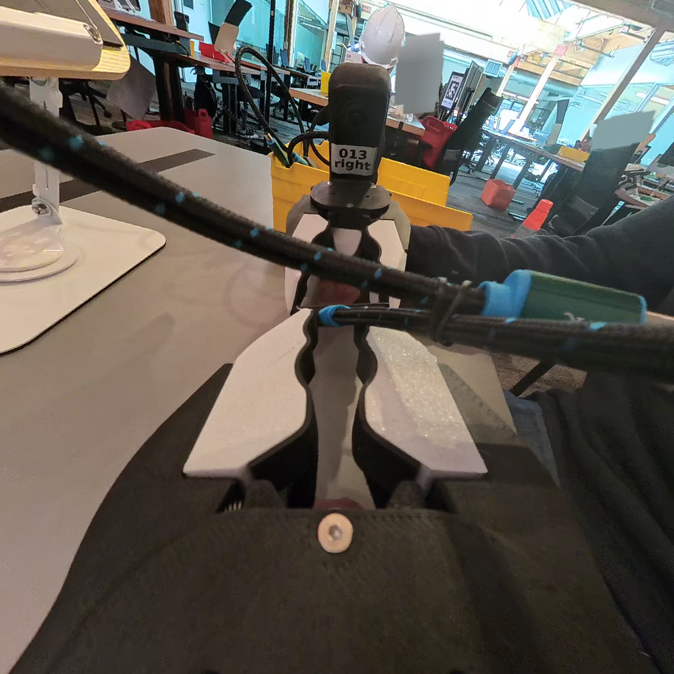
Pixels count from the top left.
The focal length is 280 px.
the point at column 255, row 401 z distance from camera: 3 inches.
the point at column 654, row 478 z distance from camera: 8 inches.
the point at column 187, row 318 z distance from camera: 11 inches.
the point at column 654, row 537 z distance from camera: 7 inches.
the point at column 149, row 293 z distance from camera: 11 inches.
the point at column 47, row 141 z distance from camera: 2 inches.
